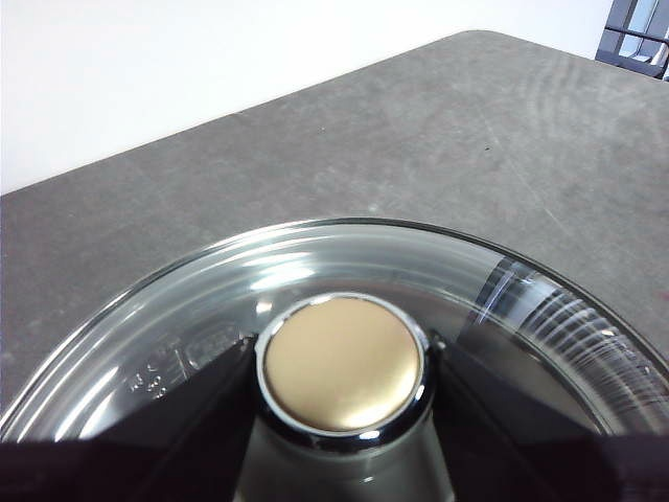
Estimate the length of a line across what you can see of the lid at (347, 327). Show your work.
Physical size ≈ 18.9 cm
Edges: (74, 331), (626, 324)
Size in pixels = √((626 - 74)² + (331 - 324)²) = 552 px
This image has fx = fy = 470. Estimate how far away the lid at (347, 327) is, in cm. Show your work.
Distance from the camera = focal length · physical size / size in pixels = 470 · 18.9 / 552 = 16.1 cm
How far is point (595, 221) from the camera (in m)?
0.469
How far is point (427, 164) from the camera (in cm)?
55.4
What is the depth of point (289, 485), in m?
0.109
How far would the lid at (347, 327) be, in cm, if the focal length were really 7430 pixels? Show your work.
Distance from the camera = focal length · physical size / size in pixels = 7430 · 18.9 / 552 = 254.4 cm
